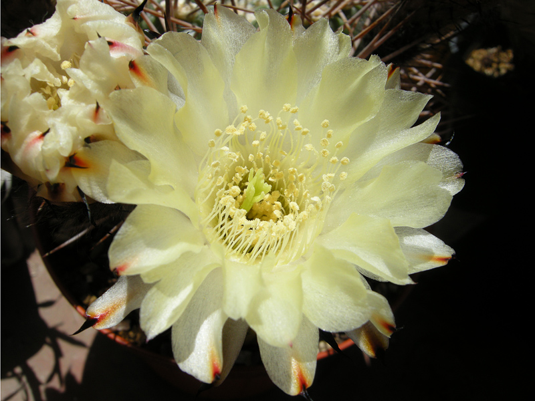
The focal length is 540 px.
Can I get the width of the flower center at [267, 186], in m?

0.024 m

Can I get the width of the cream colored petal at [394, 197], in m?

0.009 m

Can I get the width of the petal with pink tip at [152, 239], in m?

0.012 m

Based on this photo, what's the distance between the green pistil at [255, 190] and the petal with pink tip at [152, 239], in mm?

33 mm

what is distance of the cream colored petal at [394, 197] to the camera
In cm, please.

8.1 cm

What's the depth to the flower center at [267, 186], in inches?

4.0 in

